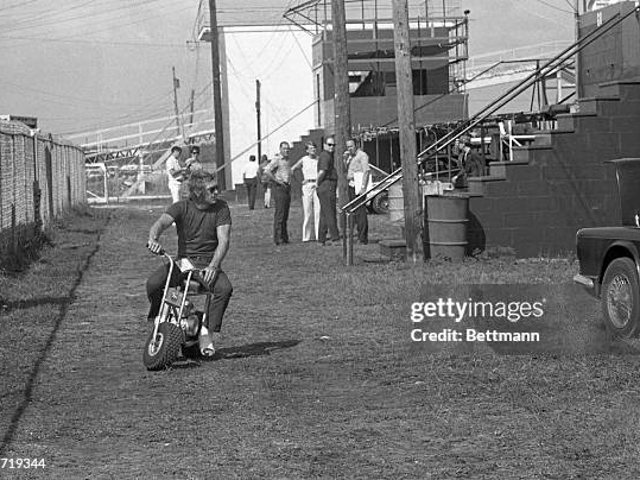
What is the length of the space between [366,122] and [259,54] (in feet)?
38.9

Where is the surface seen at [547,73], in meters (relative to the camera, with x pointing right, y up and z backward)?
(3.71, 2.71, -20.03)

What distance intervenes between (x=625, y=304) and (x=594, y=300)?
1.21 m

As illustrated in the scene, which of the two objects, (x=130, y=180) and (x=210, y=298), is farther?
(x=130, y=180)

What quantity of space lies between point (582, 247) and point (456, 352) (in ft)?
6.41

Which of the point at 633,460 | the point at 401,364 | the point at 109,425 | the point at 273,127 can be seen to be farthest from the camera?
the point at 273,127

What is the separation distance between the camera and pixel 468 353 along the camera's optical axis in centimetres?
1008

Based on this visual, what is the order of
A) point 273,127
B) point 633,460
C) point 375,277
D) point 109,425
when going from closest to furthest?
1. point 633,460
2. point 109,425
3. point 375,277
4. point 273,127

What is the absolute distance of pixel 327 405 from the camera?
851 centimetres

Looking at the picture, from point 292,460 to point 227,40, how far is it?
1933 inches

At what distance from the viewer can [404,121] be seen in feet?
59.5

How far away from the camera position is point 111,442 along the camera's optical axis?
7524 mm

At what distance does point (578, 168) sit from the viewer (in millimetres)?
18184

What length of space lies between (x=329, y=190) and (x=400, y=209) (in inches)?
236

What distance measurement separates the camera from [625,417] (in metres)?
7.61

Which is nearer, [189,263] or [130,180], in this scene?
[189,263]

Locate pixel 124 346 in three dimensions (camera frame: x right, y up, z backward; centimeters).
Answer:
(-183, -99, -1154)

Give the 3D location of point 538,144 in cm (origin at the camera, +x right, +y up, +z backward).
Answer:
(323, 141, -1819)

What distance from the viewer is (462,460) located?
6.81 m

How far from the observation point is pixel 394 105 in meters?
45.5

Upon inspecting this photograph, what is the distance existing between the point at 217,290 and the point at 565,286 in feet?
11.6

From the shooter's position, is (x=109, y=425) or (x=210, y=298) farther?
(x=210, y=298)

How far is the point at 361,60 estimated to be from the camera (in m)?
45.8
